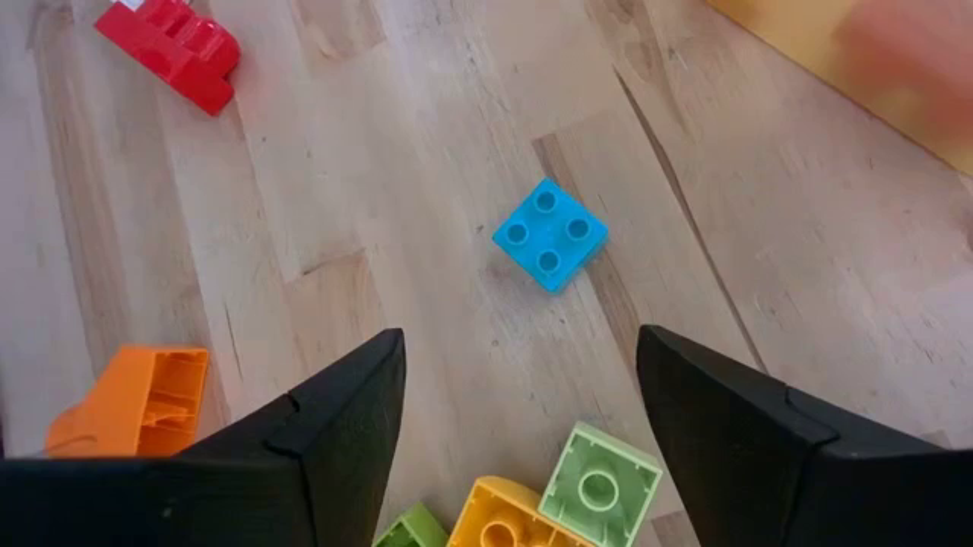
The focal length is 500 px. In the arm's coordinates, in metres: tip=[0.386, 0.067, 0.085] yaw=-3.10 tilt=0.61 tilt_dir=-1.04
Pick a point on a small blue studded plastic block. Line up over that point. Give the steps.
Small blue studded plastic block: at (552, 236)
Spot straight below the gripper: (582, 356)
Offset right in the picture ≈ -0.007 m
Offset up in the picture ≈ 0.043 m
Picture right, in the arm's axes = (cos(yaw), sin(yaw)) = (cos(-3.10), sin(-3.10)) = (-0.999, -0.042)
Picture up, in the arm's axes = (-sin(yaw), cos(yaw)) = (0.042, -0.999)
Move = offset right * picture right + offset up * picture up = -0.007 * (-0.999, -0.042) + 0.043 * (0.042, -0.999) = (0.009, -0.043) m
Goal = tip + move = (0.386, 0.067) + (0.009, -0.043) = (0.395, 0.024) m
Distance to move = sqrt(0.009^2 + (-0.043)^2) = 0.044 m
Lined up before moving (within 0.02 m)? 0.044 >= 0.02, so no
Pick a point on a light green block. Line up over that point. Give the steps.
Light green block: at (599, 493)
Spot straight below the gripper: (582, 356)
Offset right in the picture ≈ 0.007 m
Offset up in the picture ≈ -0.046 m
Picture right, in the arm's axes = (cos(yaw), sin(yaw)) = (cos(-3.10), sin(-3.10)) = (-0.999, -0.042)
Picture up, in the arm's axes = (-sin(yaw), cos(yaw)) = (0.042, -0.999)
Move = offset right * picture right + offset up * picture up = 0.007 * (-0.999, -0.042) + (-0.046) * (0.042, -0.999) = (-0.009, 0.046) m
Goal = tip + move = (0.386, 0.067) + (-0.009, 0.046) = (0.377, 0.113) m
Distance to move = sqrt((-0.009)^2 + 0.046^2) = 0.047 m
Lined up before moving (within 0.02 m)? 0.047 >= 0.02, so no
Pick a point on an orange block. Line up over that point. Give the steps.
Orange block: at (133, 418)
Spot straight below the gripper: (582, 356)
Offset right in the picture ≈ -0.183 m
Offset up in the picture ≈ -0.027 m
Picture right, in the arm's axes = (cos(yaw), sin(yaw)) = (cos(-3.10), sin(-3.10)) = (-0.999, -0.042)
Picture up, in the arm's axes = (-sin(yaw), cos(yaw)) = (0.042, -0.999)
Move = offset right * picture right + offset up * picture up = -0.183 * (-0.999, -0.042) + (-0.027) * (0.042, -0.999) = (0.182, 0.035) m
Goal = tip + move = (0.386, 0.067) + (0.182, 0.035) = (0.568, 0.102) m
Distance to move = sqrt(0.182^2 + 0.035^2) = 0.185 m
Lined up before moving (within 0.02 m)? 0.185 >= 0.02, so no
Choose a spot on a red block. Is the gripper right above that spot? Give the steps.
Red block: at (174, 40)
Spot straight below the gripper: (582, 356)
Offset right in the picture ≈ -0.186 m
Offset up in the picture ≈ 0.149 m
Picture right, in the arm's axes = (cos(yaw), sin(yaw)) = (cos(-3.10), sin(-3.10)) = (-0.999, -0.042)
Picture up, in the arm's axes = (-sin(yaw), cos(yaw)) = (0.042, -0.999)
Move = offset right * picture right + offset up * picture up = -0.186 * (-0.999, -0.042) + 0.149 * (0.042, -0.999) = (0.192, -0.141) m
Goal = tip + move = (0.386, 0.067) + (0.192, -0.141) = (0.578, -0.074) m
Distance to move = sqrt(0.192^2 + (-0.141)^2) = 0.238 m
Lined up (within 0.02 m)? 0.238 >= 0.02, so no
